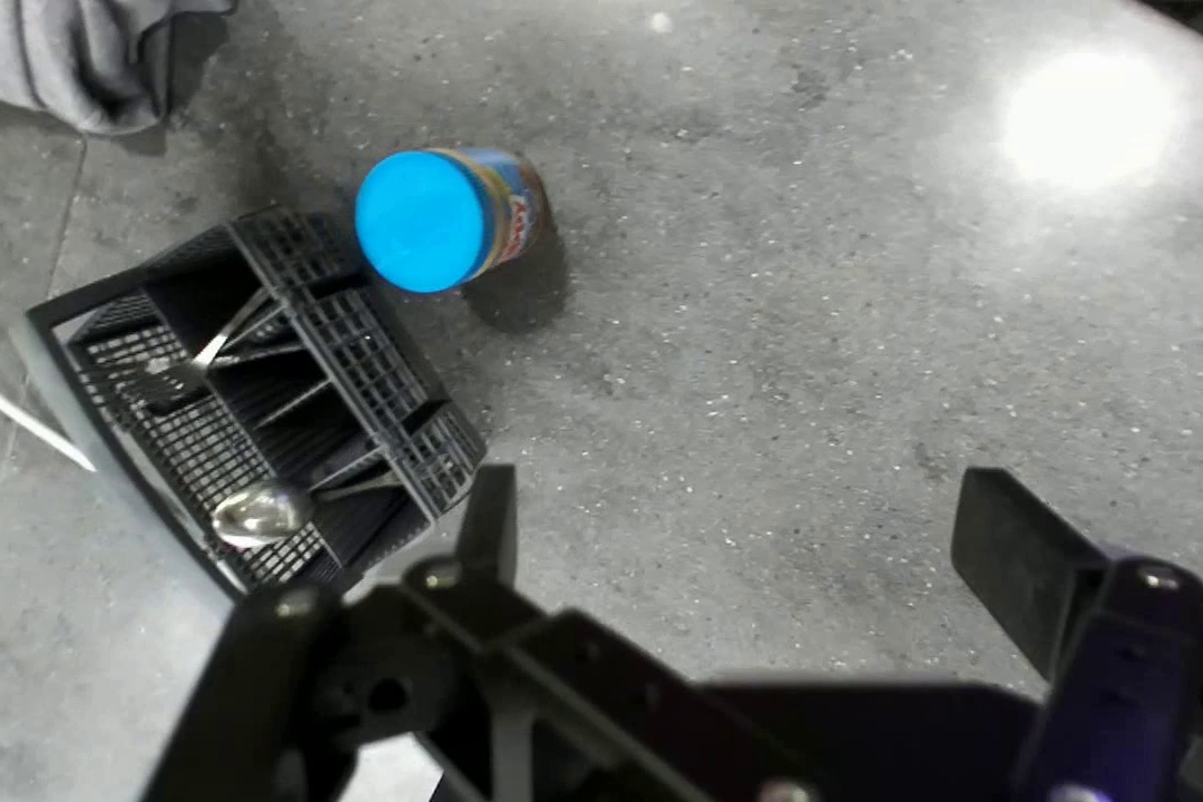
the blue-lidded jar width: 7.0 cm.
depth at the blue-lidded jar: 42.1 cm.
